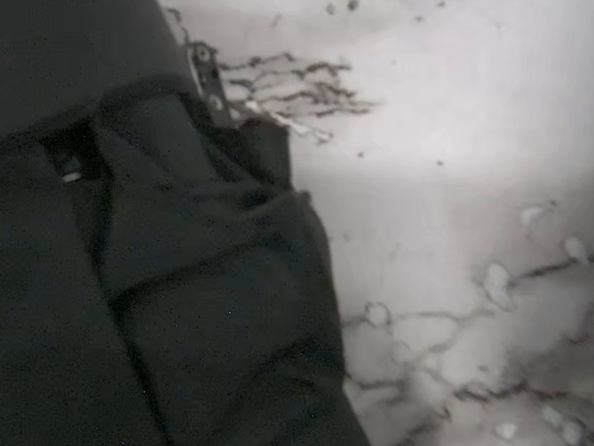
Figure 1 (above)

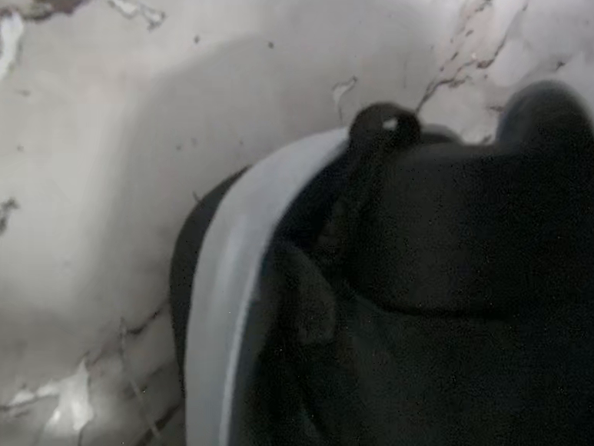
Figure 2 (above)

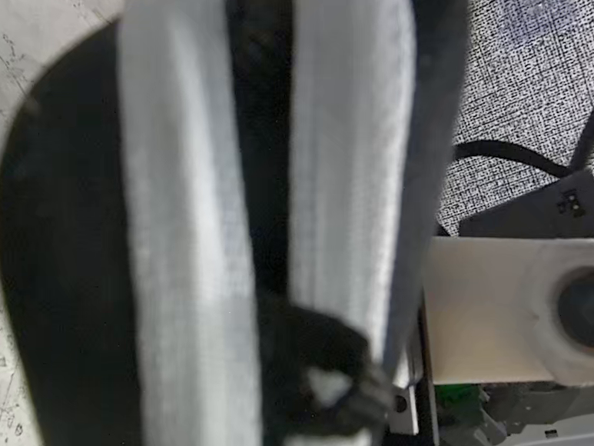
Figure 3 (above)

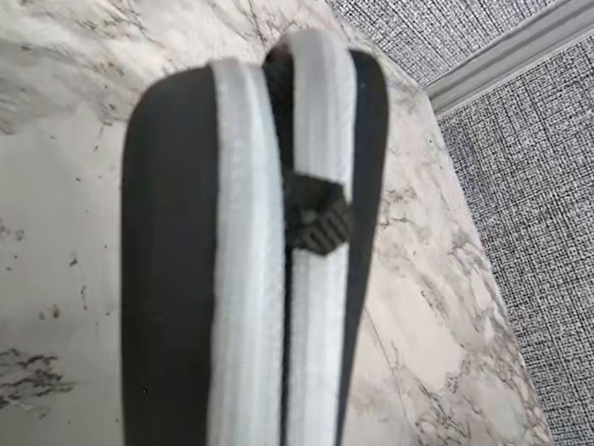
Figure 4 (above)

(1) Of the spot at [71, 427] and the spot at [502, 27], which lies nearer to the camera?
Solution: the spot at [71, 427]
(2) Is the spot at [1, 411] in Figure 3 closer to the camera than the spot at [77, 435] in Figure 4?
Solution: no
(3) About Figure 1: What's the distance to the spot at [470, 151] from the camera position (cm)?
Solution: 11.9 cm
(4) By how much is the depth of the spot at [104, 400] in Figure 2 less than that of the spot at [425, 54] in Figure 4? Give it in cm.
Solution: 61.7 cm
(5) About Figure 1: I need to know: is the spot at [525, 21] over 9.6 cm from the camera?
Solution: yes
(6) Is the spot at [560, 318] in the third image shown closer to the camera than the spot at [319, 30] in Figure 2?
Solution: no
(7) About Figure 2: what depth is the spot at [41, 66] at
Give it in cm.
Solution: 7.2 cm
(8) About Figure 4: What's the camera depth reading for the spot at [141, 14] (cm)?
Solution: 24.5 cm
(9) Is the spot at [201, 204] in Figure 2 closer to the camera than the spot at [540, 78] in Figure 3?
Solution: yes
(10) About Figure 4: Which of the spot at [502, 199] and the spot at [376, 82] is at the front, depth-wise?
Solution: the spot at [376, 82]
